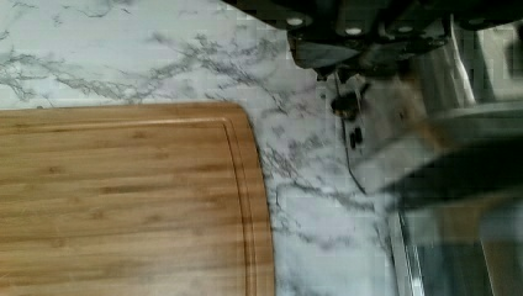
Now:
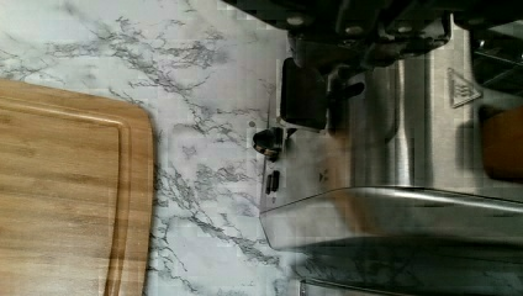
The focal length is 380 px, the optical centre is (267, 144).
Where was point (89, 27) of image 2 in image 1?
[177, 49]
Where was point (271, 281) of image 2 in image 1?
[371, 224]
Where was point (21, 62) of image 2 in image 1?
[136, 89]
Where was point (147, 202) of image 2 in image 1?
[259, 176]
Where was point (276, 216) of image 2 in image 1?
[366, 162]
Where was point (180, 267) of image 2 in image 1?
[294, 223]
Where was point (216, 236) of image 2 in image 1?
[317, 194]
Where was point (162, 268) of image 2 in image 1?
[280, 227]
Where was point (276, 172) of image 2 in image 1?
[357, 128]
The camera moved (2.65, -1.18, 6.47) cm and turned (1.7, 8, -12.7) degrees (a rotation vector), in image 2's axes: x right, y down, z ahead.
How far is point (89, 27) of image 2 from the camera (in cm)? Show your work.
Same point in image 1: (177, 49)
Lens distortion: small
Corrected for the turn = (177, 49) rotated by (-1.7, -8, 12.7) degrees = (143, 33)
Parallax in x = 143 - 89 = 54 px
Pixels from centre = 143 - 267 = -124 px
Depth = (focal length * move right - pixels from centre * move ahead) / parallax = (380 * 2.65 - (-124) * 6.47) / 54 = (1007 - (-802.28)) / 54 = 1809.28 / 54 = 33.5 cm
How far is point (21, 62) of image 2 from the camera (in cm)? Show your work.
Same point in image 1: (136, 89)
Lens distortion: small
Corrected for the turn = (136, 89) rotated by (-1.7, -8, 12.7) degrees = (90, 63)
Parallax in x = 90 - 21 = 69 px
Pixels from centre = 90 - 267 = -177 px
Depth = (focal length * move right - pixels from centre * move ahead) / parallax = (380 * 2.65 - (-177) * 6.47) / 69 = (1007 - (-1145.19)) / 69 = 2152.19 / 69 = 31.2 cm
